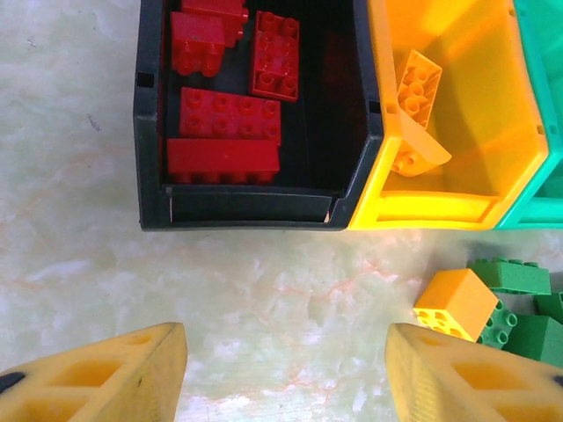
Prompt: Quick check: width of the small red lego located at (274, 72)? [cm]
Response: 3.2 centimeters

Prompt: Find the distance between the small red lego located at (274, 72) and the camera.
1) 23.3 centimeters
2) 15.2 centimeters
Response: 1

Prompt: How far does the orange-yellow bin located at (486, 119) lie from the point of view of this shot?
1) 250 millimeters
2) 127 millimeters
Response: 1

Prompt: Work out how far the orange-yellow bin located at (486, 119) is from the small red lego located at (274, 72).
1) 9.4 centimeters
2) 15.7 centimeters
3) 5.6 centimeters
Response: 2

